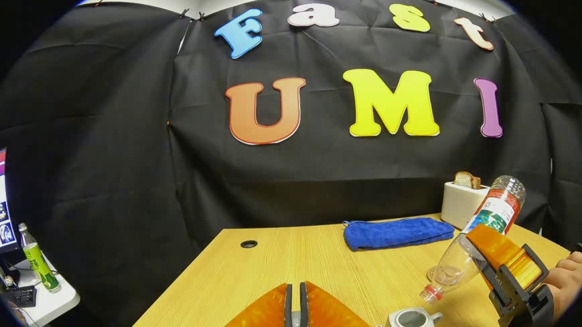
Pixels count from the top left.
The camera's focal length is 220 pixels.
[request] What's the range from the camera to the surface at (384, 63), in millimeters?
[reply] 706 mm
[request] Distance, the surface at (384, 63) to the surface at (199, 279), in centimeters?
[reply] 99.5 cm
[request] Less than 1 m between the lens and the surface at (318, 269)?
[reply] yes
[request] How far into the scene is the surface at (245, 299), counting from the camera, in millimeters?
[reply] 320 mm
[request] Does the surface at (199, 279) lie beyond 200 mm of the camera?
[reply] yes
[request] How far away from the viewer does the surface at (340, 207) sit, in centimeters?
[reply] 73.0 cm
